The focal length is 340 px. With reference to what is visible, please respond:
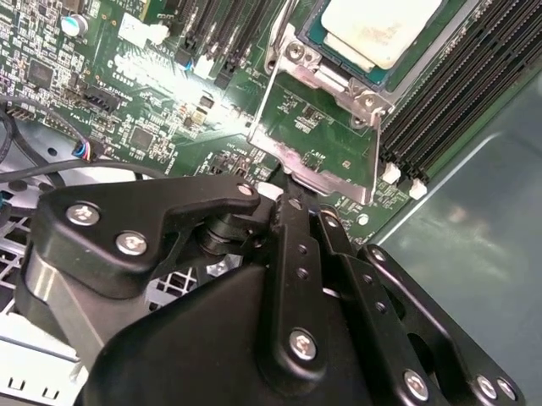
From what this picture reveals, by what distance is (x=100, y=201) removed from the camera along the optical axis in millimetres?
75

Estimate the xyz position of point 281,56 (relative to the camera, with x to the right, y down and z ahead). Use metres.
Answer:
(0.006, -0.071, 0.162)

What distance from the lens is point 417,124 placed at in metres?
0.184

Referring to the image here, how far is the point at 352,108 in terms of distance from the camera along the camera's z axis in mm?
181

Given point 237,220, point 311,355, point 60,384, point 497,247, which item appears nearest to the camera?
point 311,355

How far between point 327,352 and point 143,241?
0.044 meters

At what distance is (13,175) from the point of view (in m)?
0.184

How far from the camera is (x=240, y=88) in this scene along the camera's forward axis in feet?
0.582

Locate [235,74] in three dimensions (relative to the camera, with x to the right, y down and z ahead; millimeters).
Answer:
(-17, -66, 174)

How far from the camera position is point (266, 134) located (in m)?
0.191

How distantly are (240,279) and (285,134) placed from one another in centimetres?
12.6

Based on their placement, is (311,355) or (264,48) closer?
(311,355)

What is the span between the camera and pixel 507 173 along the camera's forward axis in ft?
0.539

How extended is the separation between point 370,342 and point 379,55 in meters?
0.137

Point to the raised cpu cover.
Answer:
(314,170)

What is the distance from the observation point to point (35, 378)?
0.618 ft

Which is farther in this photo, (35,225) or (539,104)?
(539,104)

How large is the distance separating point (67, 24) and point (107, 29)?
1.7 cm
